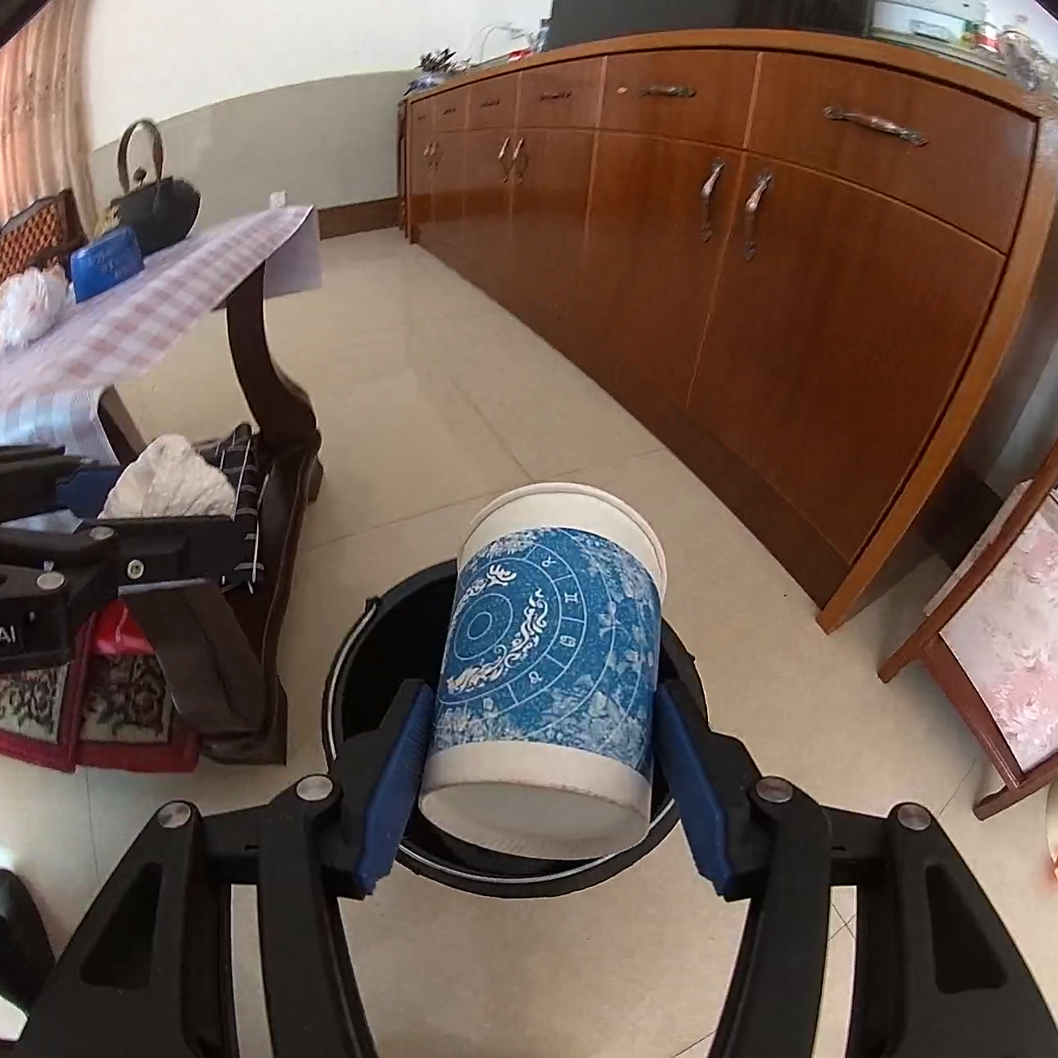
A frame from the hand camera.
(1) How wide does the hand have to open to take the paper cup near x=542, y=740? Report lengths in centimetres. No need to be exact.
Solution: About 5 centimetres.
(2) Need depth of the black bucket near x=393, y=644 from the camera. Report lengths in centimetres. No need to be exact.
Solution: About 35 centimetres.
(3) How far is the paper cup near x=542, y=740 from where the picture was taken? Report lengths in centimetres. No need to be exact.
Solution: About 9 centimetres.
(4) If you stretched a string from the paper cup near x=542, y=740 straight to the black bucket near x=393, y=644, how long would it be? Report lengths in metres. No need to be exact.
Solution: About 0.28 metres.
